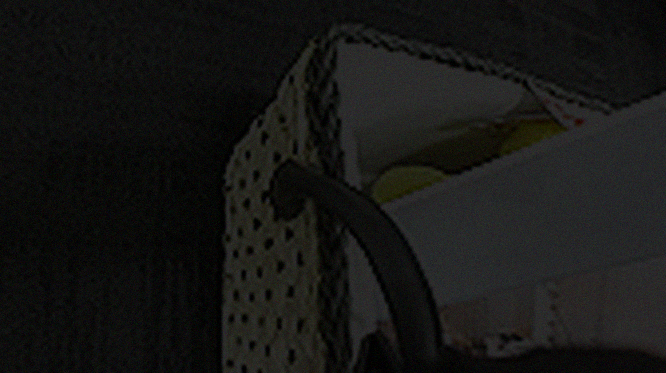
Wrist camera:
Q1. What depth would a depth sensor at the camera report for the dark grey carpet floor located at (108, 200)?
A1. The dark grey carpet floor located at (108, 200) sits about 30.3 cm away.

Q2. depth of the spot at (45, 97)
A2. Around 29.2 cm.

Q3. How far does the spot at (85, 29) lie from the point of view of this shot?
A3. Depth: 31.2 cm.

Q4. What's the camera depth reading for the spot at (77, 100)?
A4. Looks like 30.2 cm.

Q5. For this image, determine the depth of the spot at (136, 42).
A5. Somewhere near 33.1 cm.

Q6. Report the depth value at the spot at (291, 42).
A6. 41.1 cm from the camera.

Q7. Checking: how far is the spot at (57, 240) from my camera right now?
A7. 28.3 cm, roughly.

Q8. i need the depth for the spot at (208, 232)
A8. 33.9 cm from the camera.

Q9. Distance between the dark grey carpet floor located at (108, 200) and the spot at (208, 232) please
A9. Approximately 8.7 cm.

